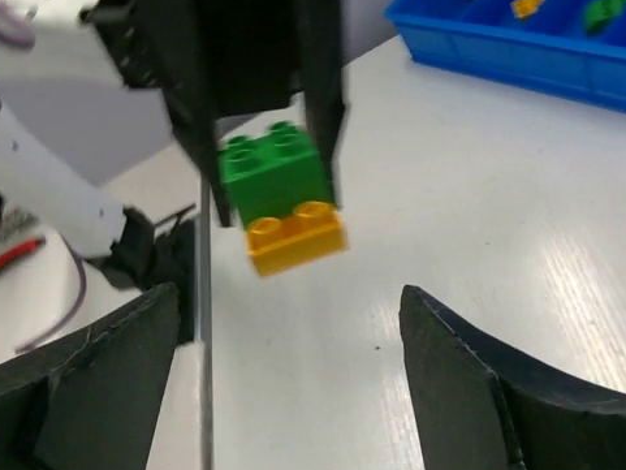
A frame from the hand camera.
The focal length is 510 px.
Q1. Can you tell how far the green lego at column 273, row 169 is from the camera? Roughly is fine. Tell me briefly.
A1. Its depth is about 17cm.

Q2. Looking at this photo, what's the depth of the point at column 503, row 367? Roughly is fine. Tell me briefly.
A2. The camera is 9cm from the point at column 503, row 367.

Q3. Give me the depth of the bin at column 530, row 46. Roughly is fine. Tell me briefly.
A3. 50cm from the camera.

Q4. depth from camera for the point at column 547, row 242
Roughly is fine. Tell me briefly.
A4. 48cm from the camera.

